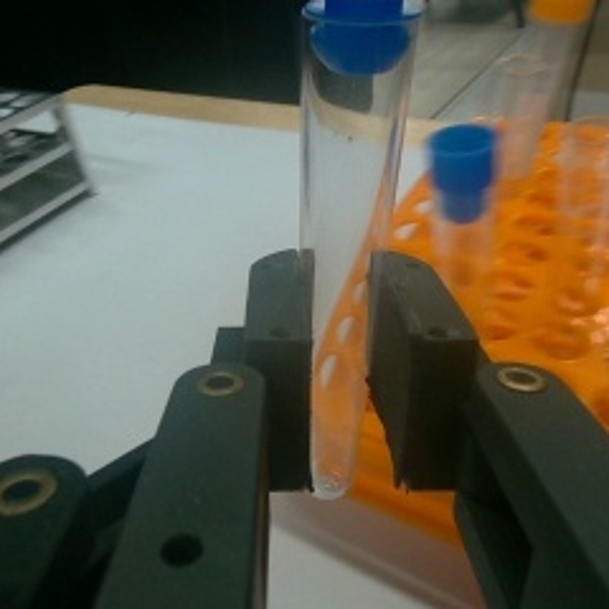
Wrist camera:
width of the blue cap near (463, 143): 1.4 cm
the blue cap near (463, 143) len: 2.3 cm
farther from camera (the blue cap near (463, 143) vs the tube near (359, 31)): The blue cap
